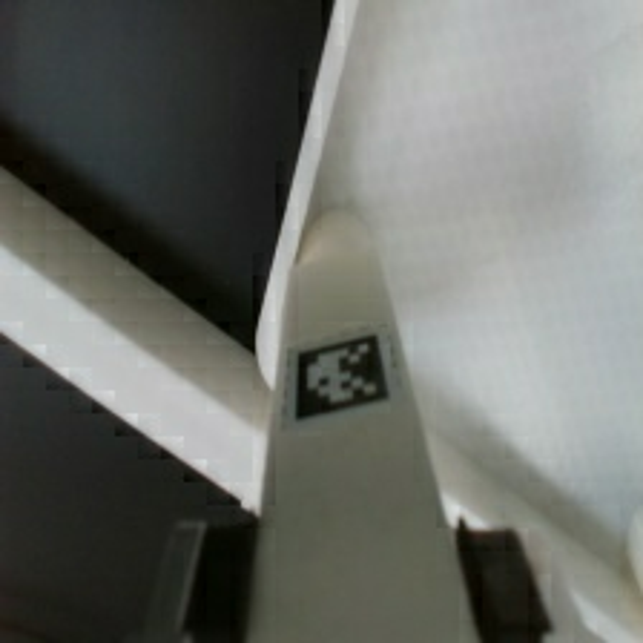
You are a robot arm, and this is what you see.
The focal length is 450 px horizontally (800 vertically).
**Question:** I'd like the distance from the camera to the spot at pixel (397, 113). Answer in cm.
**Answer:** 17.1 cm

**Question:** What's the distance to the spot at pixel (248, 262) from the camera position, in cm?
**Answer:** 19.0 cm

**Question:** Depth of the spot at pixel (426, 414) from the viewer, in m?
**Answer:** 0.199 m

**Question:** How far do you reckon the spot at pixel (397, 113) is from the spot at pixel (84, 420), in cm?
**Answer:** 16.2 cm

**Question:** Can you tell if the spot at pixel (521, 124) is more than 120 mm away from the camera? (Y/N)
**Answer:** Y

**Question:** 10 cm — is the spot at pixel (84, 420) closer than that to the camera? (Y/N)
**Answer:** N

